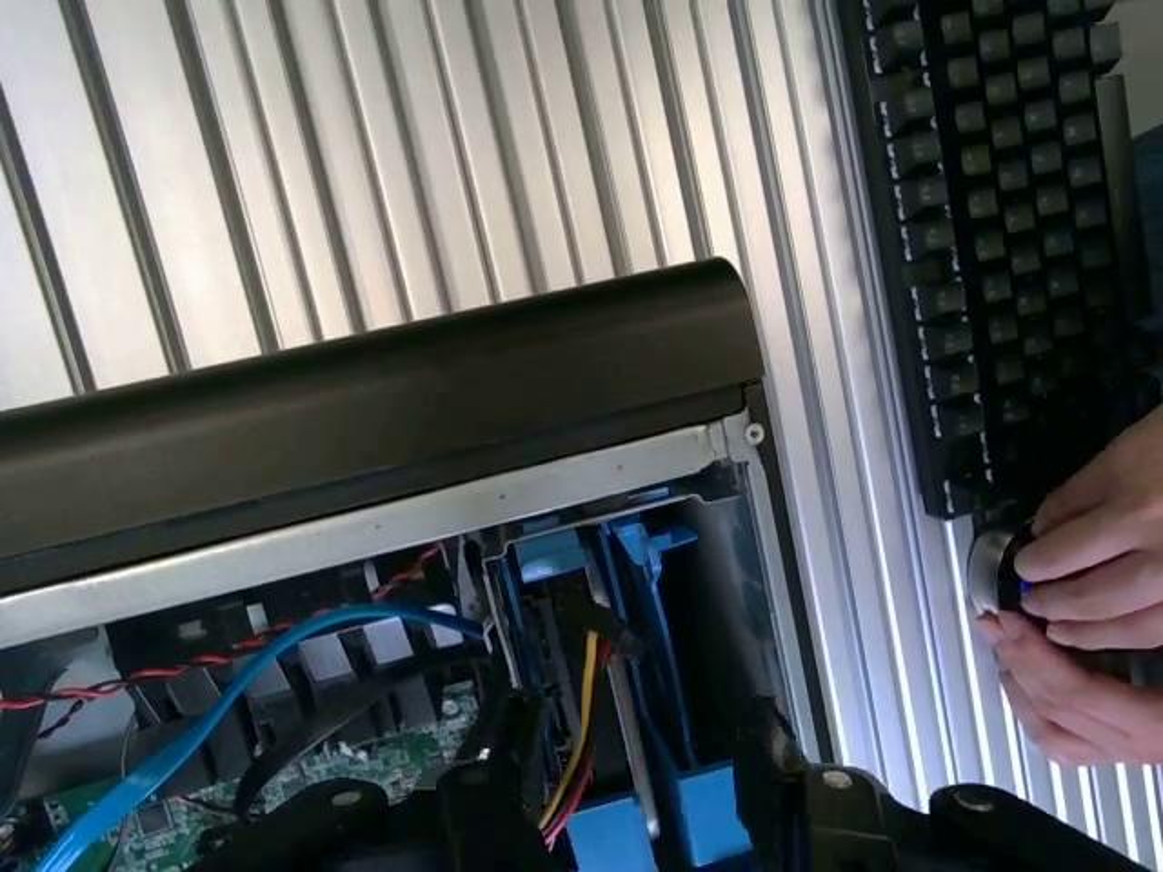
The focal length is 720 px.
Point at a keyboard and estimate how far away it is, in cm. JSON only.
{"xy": [991, 109], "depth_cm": 32.0}
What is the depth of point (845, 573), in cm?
36.8
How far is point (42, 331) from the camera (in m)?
0.299
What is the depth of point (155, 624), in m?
0.219
